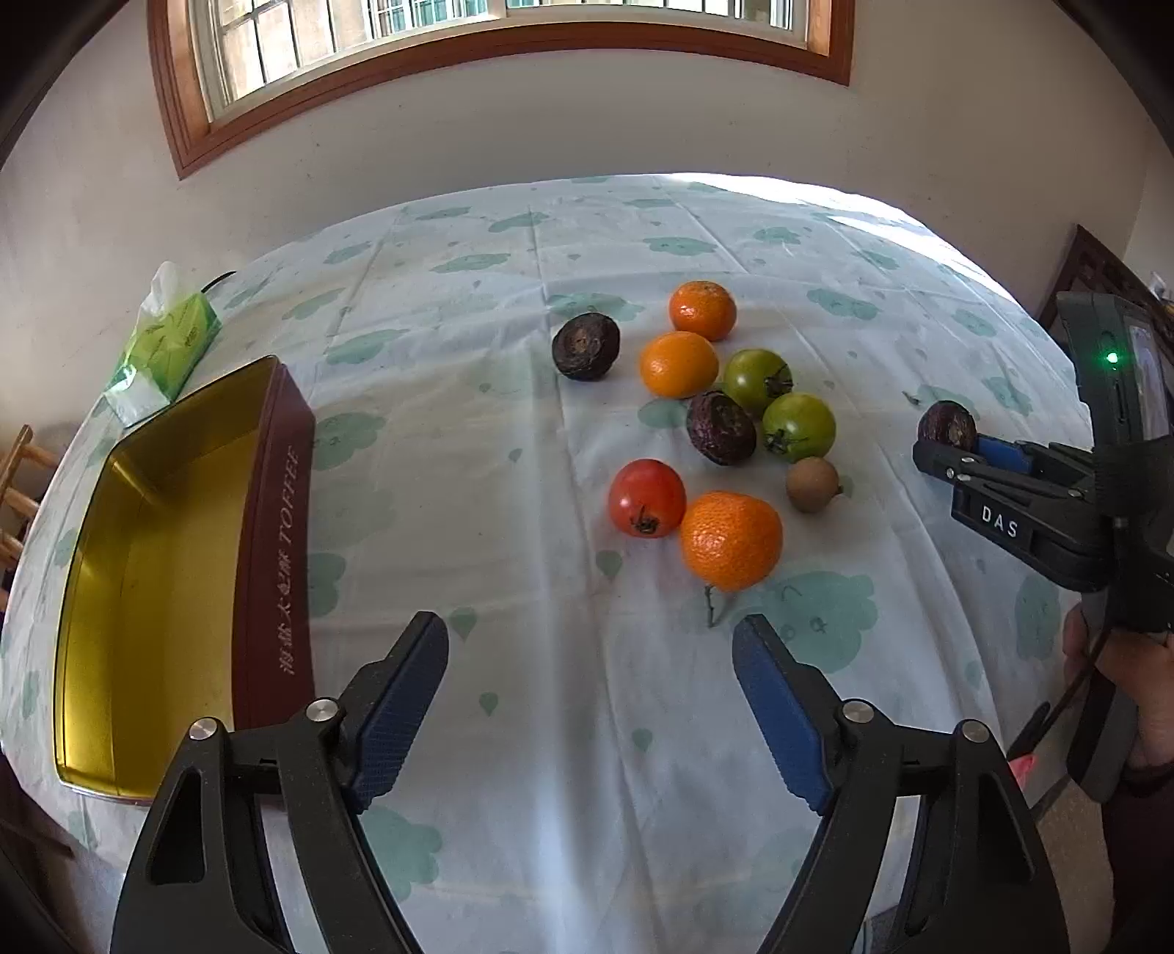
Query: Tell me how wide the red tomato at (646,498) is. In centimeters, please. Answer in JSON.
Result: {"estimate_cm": 2.9}
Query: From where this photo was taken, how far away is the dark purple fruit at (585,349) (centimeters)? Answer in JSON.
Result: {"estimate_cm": 23.0}
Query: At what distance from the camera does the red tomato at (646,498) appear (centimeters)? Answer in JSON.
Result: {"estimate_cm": 16.7}
